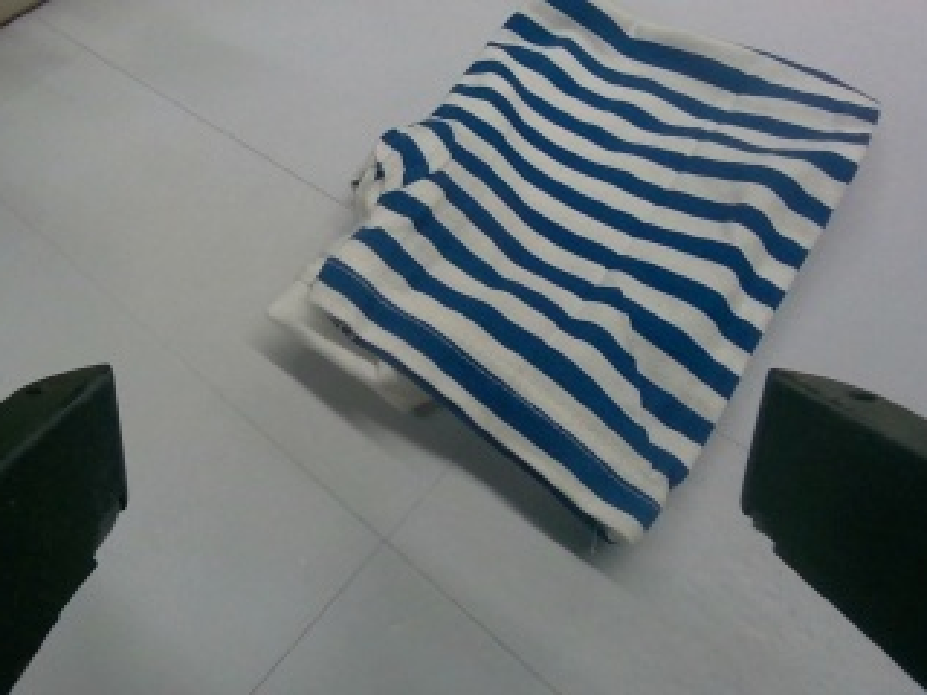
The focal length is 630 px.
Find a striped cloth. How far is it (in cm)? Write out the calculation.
Location: (598, 209)
Endpoints: (423, 119), (761, 332)
Size in the image = √((761 - 423)² + (332 - 119)²) = 400 px
True size ≈ 14.1 cm
Depth = focal length × true size / size in the image = 630 × 14.1 / 400 = 22.2 cm
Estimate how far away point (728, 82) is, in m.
0.253
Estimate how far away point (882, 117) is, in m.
0.256
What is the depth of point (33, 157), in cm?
30.0
